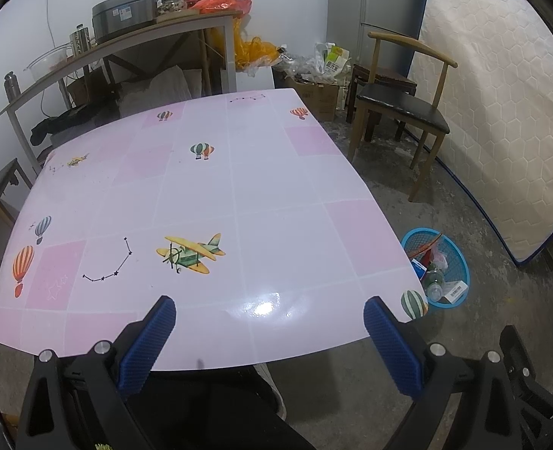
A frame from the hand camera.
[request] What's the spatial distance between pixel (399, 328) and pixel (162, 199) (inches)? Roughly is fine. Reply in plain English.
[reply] Approximately 11 inches.
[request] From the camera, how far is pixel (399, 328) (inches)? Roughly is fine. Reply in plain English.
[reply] About 3 inches from the camera.
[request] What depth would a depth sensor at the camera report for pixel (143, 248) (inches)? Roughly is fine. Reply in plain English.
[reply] Roughly 8 inches.
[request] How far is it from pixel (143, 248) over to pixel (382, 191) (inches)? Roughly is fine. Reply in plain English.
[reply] approx 40 inches
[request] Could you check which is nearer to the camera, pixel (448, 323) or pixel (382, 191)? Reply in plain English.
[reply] Pixel (448, 323) is closer.
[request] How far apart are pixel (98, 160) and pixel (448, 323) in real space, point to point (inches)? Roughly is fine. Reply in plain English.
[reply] It comes to 42 inches.
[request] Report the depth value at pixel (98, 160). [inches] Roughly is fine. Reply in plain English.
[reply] Pixel (98, 160) sits about 13 inches away.
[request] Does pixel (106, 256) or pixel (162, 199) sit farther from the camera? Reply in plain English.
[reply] Looks like pixel (162, 199).
